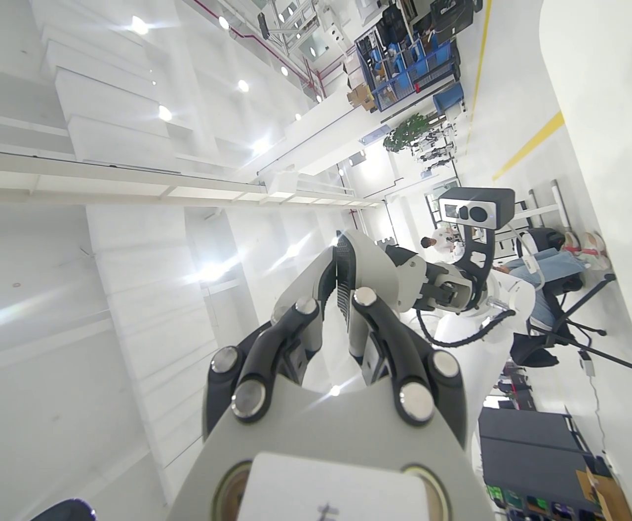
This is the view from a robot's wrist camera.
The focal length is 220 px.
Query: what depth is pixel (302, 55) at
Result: 593.4cm
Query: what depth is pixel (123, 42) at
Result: 350.5cm
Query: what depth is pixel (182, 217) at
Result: 418.2cm
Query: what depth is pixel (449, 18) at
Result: 270.0cm
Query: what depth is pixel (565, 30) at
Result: 27.2cm
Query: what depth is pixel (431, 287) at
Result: 22.0cm
